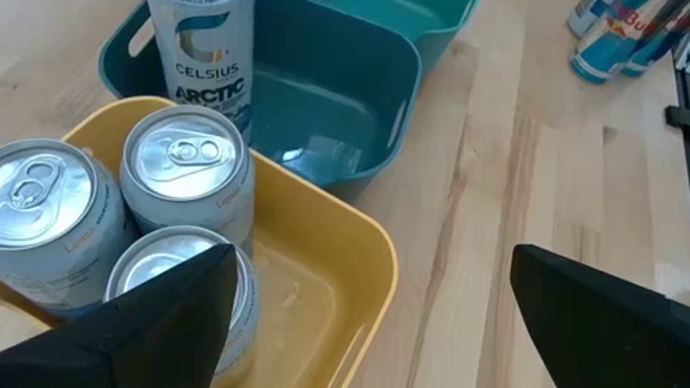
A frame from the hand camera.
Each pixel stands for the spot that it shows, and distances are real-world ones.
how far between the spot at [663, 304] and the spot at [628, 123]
roughly 47.1 cm

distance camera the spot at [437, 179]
roughly 38.3 cm

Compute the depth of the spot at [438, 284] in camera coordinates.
roughly 33.6 cm

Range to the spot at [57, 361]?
roughly 5.5 cm

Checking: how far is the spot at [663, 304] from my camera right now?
roughly 7.3 cm

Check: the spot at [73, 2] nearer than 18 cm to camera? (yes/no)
no

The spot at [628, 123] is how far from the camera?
roughly 46.4 cm

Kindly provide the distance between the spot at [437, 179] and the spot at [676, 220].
roughly 23.2 cm

